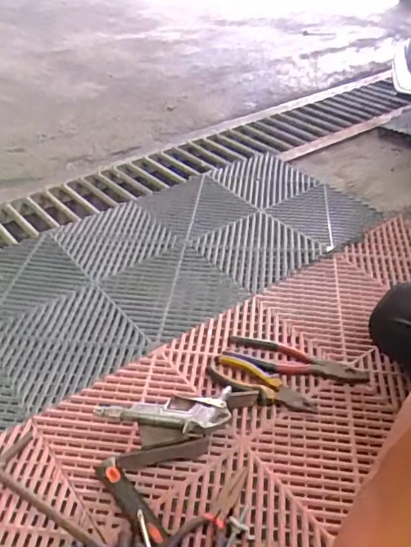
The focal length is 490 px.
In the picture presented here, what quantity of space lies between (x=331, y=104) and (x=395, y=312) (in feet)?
4.259

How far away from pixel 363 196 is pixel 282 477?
73.2 centimetres

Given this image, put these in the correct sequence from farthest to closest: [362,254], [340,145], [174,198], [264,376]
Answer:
1. [340,145]
2. [174,198]
3. [362,254]
4. [264,376]

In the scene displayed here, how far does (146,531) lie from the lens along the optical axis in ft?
1.663

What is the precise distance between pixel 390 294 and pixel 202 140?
909 mm

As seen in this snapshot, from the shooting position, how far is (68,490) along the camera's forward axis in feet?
1.890

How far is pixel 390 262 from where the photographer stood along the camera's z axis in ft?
3.035

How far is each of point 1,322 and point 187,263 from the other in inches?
13.45

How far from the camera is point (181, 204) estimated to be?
3.621 ft

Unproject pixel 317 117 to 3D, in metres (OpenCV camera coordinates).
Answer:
(0.376, -0.526, 1.676)

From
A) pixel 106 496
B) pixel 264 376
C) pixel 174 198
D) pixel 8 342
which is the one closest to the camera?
pixel 106 496

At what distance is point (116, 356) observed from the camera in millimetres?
745

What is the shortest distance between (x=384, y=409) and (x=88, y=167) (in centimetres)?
99.4

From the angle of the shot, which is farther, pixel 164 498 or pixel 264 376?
pixel 264 376

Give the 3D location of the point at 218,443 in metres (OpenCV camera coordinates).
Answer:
(0.016, 0.218, 0.626)

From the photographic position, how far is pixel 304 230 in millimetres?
1005

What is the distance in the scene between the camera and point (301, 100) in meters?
1.718

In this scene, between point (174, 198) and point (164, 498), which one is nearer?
point (164, 498)

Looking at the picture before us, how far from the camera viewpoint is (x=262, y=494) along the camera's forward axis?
578 millimetres

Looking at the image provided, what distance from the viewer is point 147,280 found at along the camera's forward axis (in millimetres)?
894

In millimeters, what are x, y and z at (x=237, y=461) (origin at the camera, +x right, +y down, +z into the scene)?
(39, 236, 611)

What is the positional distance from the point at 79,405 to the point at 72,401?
1.4 centimetres
